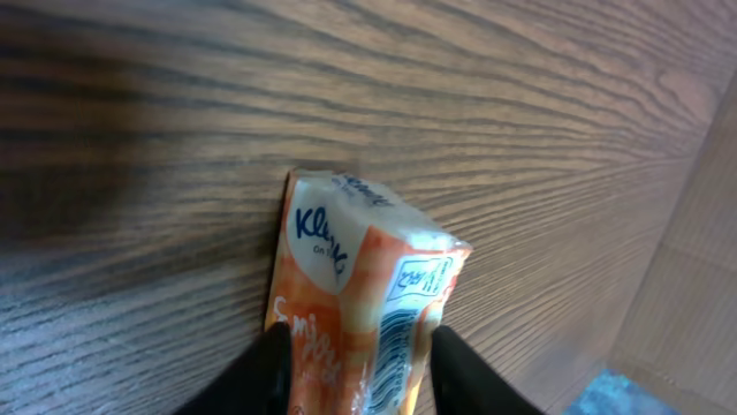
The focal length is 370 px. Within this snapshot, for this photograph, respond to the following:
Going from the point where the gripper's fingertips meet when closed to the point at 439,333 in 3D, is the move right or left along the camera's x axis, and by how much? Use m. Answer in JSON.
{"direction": "right", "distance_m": 0.017}

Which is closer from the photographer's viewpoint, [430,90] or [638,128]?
[430,90]

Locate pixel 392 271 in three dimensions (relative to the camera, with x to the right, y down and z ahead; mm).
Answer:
(6, 14, 80)

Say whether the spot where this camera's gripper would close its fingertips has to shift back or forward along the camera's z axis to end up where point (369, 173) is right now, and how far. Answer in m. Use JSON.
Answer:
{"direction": "forward", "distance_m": 0.037}

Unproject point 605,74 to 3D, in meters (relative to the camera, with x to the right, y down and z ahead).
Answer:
(0.147, -0.080, 0.226)

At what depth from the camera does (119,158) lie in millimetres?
83

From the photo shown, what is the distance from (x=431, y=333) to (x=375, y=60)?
0.270ft

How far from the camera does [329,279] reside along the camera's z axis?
9.1cm

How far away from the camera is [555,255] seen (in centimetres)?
27.8

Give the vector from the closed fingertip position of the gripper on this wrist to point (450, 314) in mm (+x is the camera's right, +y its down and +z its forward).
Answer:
(47, 25, 111)

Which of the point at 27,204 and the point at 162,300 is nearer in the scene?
the point at 27,204

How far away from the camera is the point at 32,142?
0.073 metres

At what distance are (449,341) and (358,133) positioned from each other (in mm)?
71

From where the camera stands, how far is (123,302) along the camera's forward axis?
94 millimetres

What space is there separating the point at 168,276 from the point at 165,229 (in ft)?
0.044

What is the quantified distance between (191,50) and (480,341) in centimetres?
23.3

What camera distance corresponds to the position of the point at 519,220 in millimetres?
221

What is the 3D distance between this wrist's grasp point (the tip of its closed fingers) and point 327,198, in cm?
3.8

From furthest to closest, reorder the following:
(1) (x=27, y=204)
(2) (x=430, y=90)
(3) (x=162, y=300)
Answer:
(2) (x=430, y=90)
(3) (x=162, y=300)
(1) (x=27, y=204)

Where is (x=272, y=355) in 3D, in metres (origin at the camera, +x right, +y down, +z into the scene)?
(-0.019, 0.030, 0.076)

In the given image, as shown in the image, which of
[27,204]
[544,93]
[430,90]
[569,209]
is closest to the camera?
[27,204]

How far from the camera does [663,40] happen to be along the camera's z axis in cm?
26.9

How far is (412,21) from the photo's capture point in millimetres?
121

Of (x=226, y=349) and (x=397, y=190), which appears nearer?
(x=226, y=349)

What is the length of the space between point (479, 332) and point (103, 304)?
0.685ft

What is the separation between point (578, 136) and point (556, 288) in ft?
0.449

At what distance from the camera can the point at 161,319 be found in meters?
0.102
